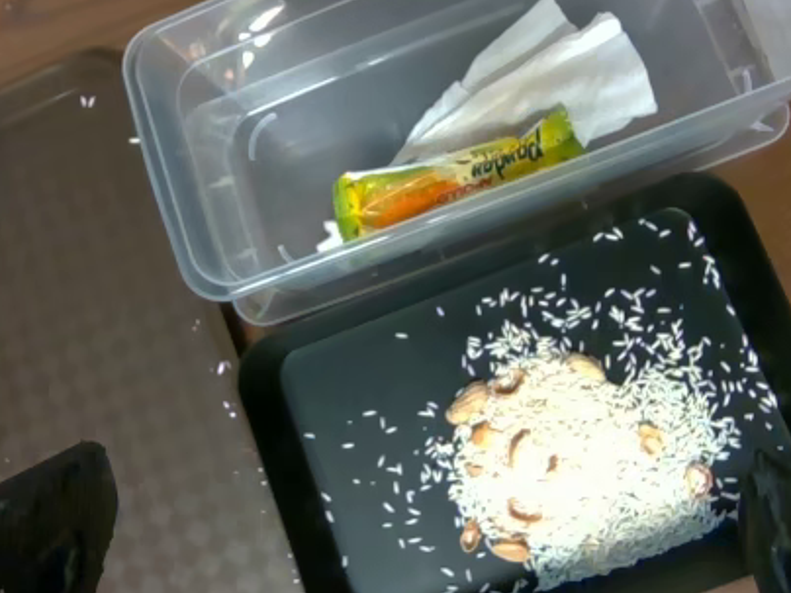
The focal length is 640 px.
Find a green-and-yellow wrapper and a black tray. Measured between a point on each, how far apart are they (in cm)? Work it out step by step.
Green-and-yellow wrapper: pixel (388, 194), depth ≈ 32.9 cm
Black tray: pixel (335, 368), depth ≈ 35.6 cm
Difference in the image plane ≈ 9.9 cm
Depth difference = 35.6 - 32.9 = 2.7 cm
Straight-line distance = √(difference in the image plane² + depth difference²) = √(9.9² + 2.7²) = 10.3 cm
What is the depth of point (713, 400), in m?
0.333
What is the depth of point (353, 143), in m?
0.372
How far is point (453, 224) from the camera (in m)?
0.320
